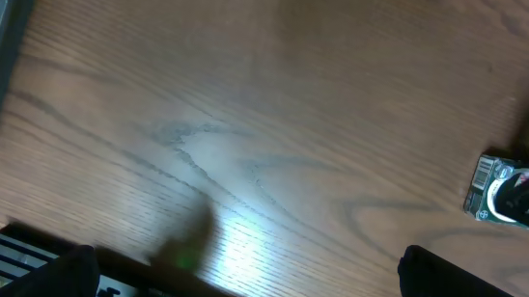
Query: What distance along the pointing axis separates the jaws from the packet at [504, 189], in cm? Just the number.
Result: 18.4
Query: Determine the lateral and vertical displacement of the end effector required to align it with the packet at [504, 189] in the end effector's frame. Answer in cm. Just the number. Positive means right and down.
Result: 25.1, 9.1
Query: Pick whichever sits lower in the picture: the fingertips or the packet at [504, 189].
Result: the fingertips
